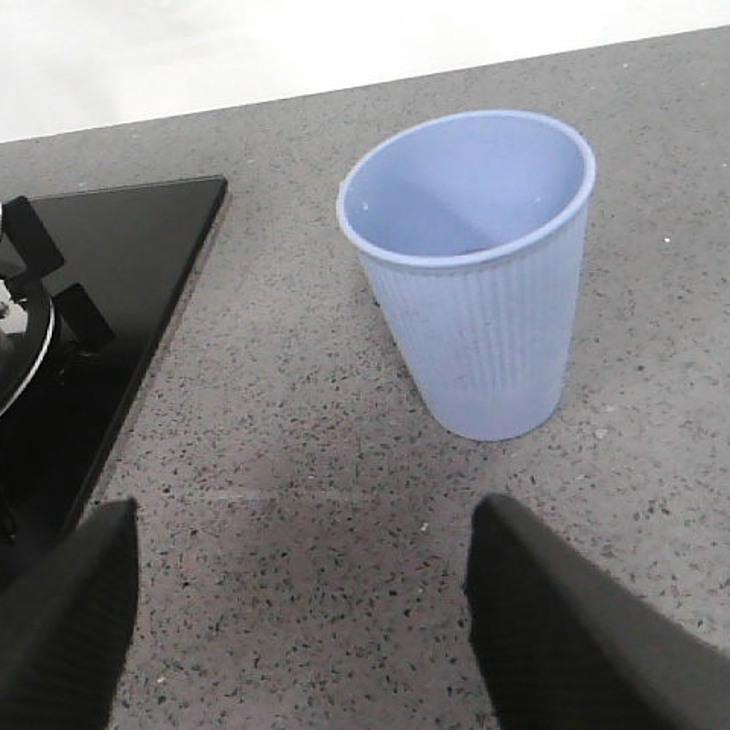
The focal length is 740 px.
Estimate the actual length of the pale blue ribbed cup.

11.7 centimeters

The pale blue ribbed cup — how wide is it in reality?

7.3 centimeters

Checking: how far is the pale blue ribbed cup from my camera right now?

28.7 centimeters

